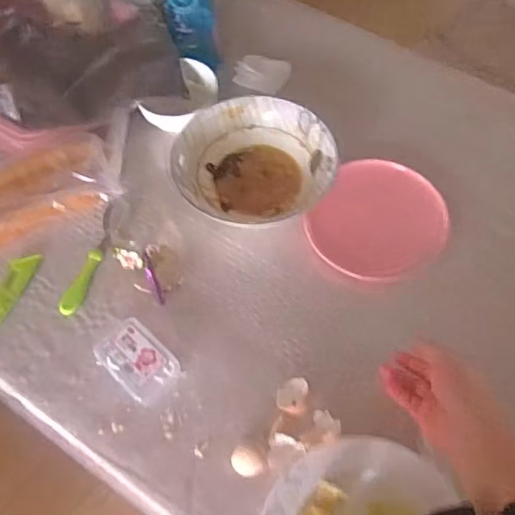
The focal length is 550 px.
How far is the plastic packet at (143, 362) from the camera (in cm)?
61.5
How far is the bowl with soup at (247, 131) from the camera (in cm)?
73.2
